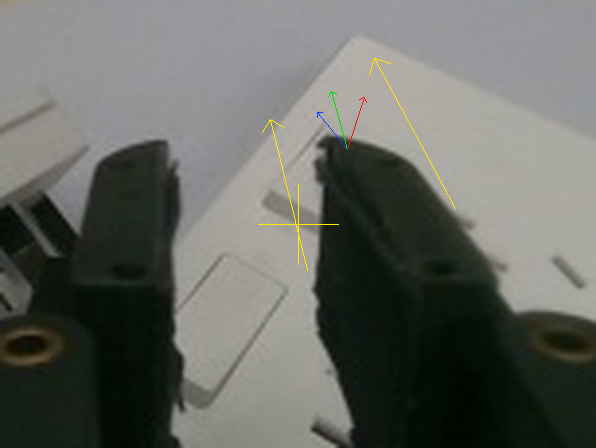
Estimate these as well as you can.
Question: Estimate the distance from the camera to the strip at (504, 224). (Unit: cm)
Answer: About 18.0 centimeters

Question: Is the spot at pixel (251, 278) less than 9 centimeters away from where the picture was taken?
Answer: No

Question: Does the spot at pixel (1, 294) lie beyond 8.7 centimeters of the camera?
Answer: Yes

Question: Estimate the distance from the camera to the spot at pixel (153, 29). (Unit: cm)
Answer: About 23.6 centimeters

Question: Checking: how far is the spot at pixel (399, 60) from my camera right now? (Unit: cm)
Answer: About 20.8 centimeters

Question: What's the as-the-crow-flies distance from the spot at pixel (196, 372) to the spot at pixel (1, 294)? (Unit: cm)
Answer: About 4.7 centimeters

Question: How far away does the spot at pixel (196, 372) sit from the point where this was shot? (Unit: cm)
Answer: About 14.1 centimeters

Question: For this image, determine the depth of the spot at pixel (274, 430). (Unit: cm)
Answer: About 14.0 centimeters

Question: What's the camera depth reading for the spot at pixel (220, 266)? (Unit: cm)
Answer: About 15.7 centimeters

